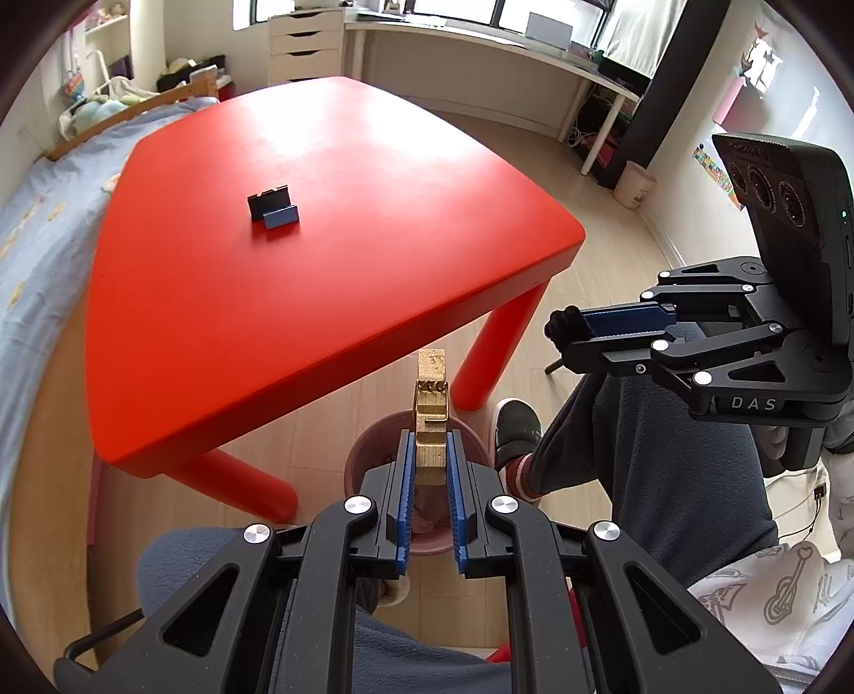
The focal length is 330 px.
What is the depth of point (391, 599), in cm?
45.2
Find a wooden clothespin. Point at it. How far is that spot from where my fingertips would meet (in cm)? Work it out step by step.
Where the fingertips would meet: at (430, 447), depth ~ 13.1 cm
Wooden clothespin: at (431, 386), depth ~ 13.4 cm
Forward = object depth - fingertip depth = 13.4 - 13.1 = 0.3 cm
Right of the fingertips ~ 0.1 cm
Down from the fingertips ~ -2.5 cm
Total distance = sqrt(forward**2 + right**2 + down**2) = sqrt(0.3**2 + 0.1**2 + (-2.5)**2) = 2.5 cm
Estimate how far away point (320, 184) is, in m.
0.293
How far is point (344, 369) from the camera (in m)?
0.220
